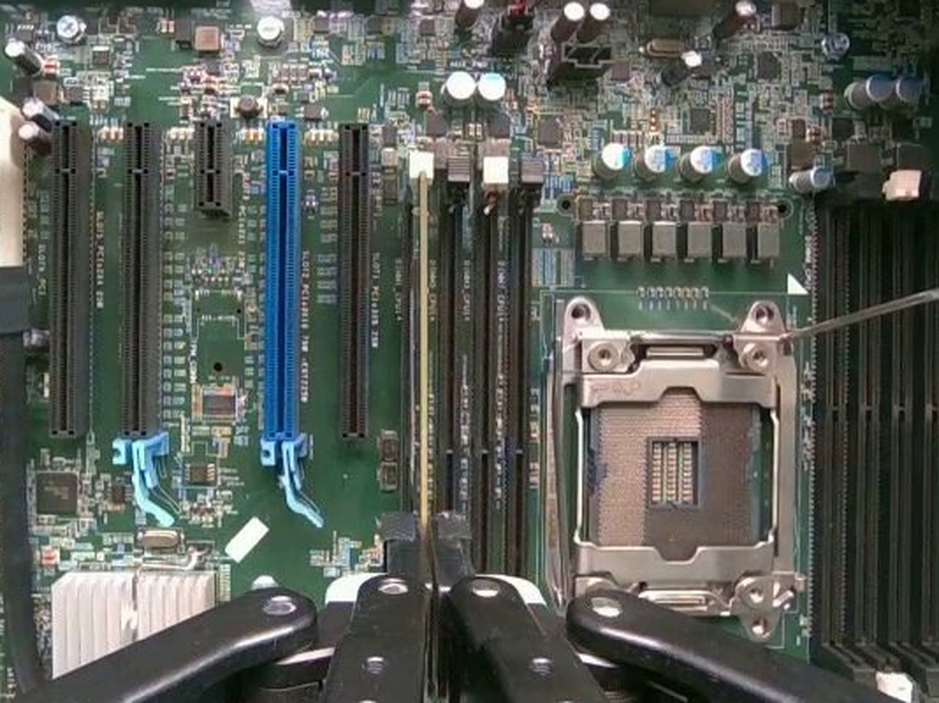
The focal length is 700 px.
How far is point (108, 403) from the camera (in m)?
0.205
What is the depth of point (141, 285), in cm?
19.9
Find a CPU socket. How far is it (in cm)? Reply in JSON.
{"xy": [672, 420], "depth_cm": 20.5}
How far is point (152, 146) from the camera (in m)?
0.199
